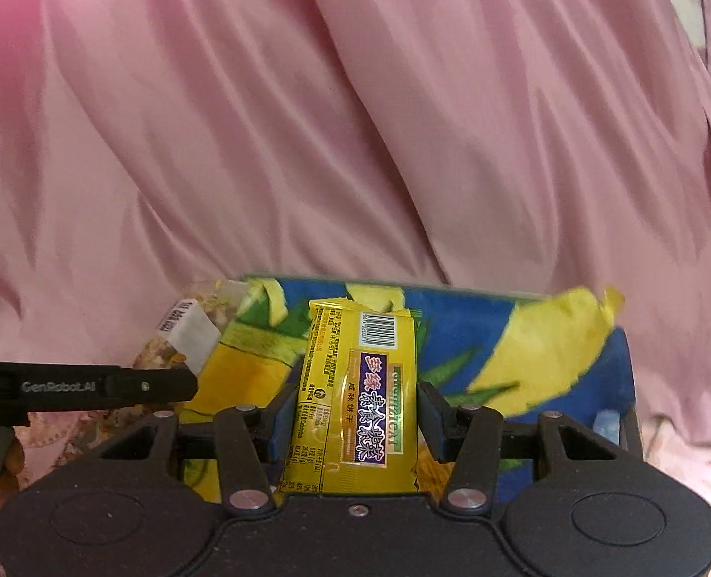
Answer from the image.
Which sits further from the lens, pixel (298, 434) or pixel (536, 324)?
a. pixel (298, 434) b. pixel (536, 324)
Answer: b
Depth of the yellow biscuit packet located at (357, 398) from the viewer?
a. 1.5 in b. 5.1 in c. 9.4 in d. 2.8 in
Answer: b
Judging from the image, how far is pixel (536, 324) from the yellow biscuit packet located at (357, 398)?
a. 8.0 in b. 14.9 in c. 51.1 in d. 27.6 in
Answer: a
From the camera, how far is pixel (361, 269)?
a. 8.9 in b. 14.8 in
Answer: b
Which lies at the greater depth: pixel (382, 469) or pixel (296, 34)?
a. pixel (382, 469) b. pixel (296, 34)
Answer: b
